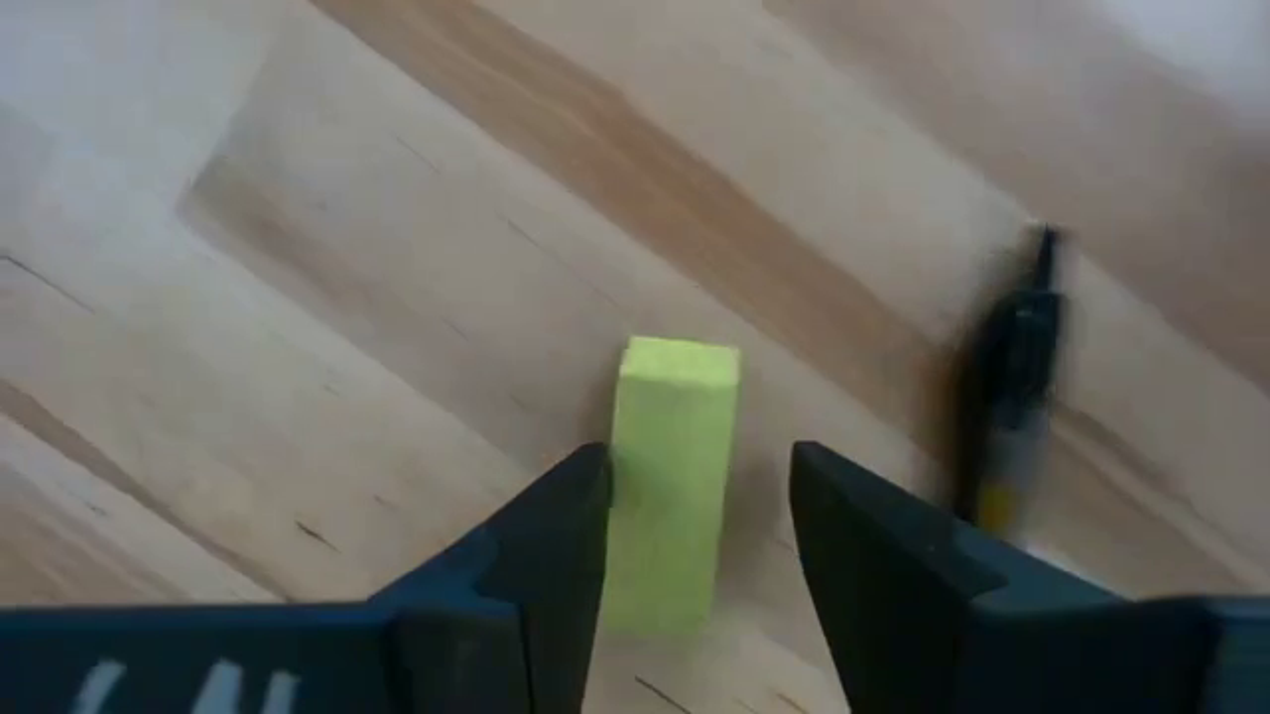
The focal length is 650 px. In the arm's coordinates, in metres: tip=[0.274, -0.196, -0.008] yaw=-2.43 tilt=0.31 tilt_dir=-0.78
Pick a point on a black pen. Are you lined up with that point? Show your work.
Black pen: at (1013, 377)
Where the gripper would land: (708, 467)
Offset right in the picture ≈ 0.049 m
Offset up in the picture ≈ 0.016 m
Picture right, in the arm's axes = (cos(yaw), sin(yaw)) = (cos(-2.43), sin(-2.43)) = (-0.757, -0.653)
Picture up, in the arm's axes = (-sin(yaw), cos(yaw)) = (0.653, -0.757)
Move = offset right × picture right + offset up × picture up = 0.049 × (-0.757, -0.653) + 0.016 × (0.653, -0.757) = (-0.027, -0.044) m
Target = tip + move = (0.274, -0.196) + (-0.027, -0.044) = (0.247, -0.240) m
Length of the move = √((-0.027)² + (-0.044)²) = 0.052 m
Lined up (within 0.02 m)? 0.052 ≥ 0.02, so no
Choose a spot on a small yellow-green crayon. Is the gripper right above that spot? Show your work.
Small yellow-green crayon: at (671, 482)
Where the gripper would land: (708, 467)
Offset right in the picture ≈ -0.006 m
Offset up in the picture ≈ -0.001 m
Picture right, in the arm's axes = (cos(yaw), sin(yaw)) = (cos(-2.43), sin(-2.43)) = (-0.757, -0.653)
Picture up, in the arm's axes = (-sin(yaw), cos(yaw)) = (0.653, -0.757)
Move = offset right × picture right + offset up × picture up = -0.006 × (-0.757, -0.653) + (-0.001) × (0.653, -0.757) = (0.004, 0.005) m
Target = tip + move = (0.274, -0.196) + (0.004, 0.005) = (0.278, -0.191) m
Length of the move = √(0.004² + 0.005²) = 0.006 m
Lined up (within 0.02 m)? 0.006 < 0.02, so yes
